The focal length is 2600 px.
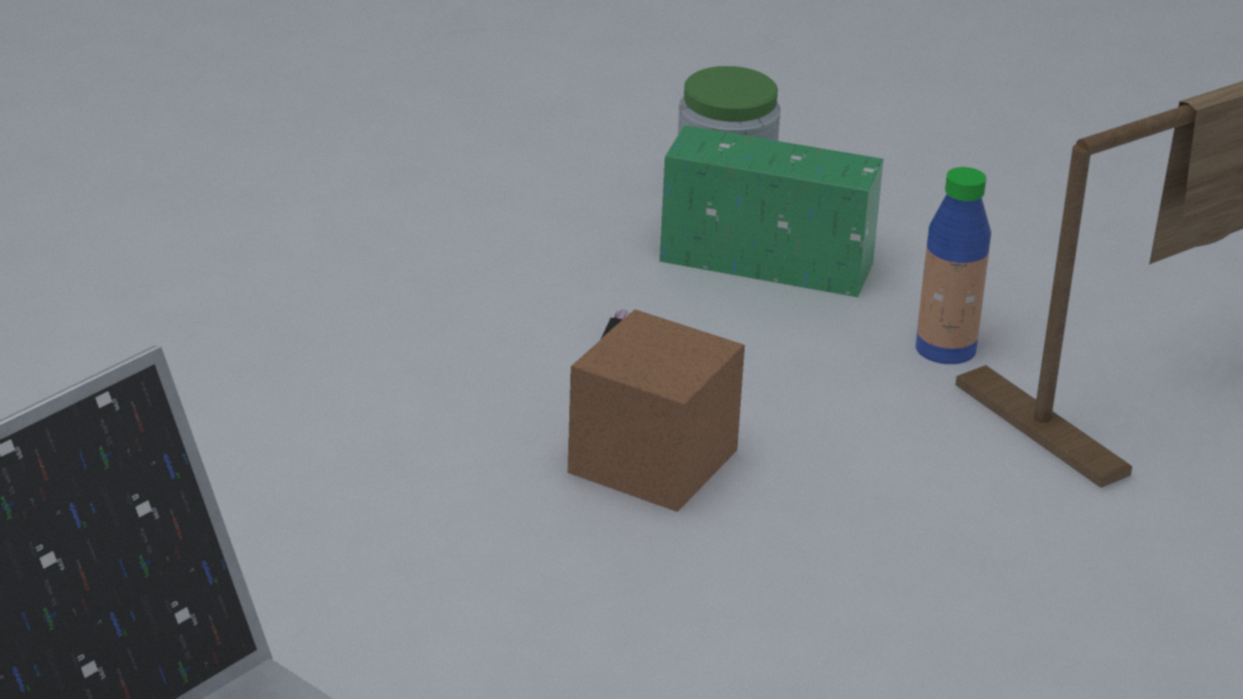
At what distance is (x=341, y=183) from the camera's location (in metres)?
2.223

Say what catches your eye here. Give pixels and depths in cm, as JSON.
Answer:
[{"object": "box", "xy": [770, 210], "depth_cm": 207.4}]

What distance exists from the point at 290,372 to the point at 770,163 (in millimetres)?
417

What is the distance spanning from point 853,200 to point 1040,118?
1.292 feet

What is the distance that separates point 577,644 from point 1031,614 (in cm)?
30.8

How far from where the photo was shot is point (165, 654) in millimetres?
1607

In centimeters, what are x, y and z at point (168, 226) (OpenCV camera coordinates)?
(-37.4, -10.1, 215.0)

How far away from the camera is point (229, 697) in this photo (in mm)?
1628

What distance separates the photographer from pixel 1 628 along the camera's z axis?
1.528 meters

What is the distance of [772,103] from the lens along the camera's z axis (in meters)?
2.155

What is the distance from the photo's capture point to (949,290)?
197.7cm

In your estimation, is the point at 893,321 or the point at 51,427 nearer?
the point at 51,427

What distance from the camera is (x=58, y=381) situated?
1.948m

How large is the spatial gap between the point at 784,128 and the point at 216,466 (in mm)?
707

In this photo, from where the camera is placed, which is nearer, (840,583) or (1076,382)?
(840,583)

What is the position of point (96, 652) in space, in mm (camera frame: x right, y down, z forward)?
(-317, 183, 1573)

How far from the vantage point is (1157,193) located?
226.1cm

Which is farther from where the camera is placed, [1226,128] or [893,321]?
[893,321]
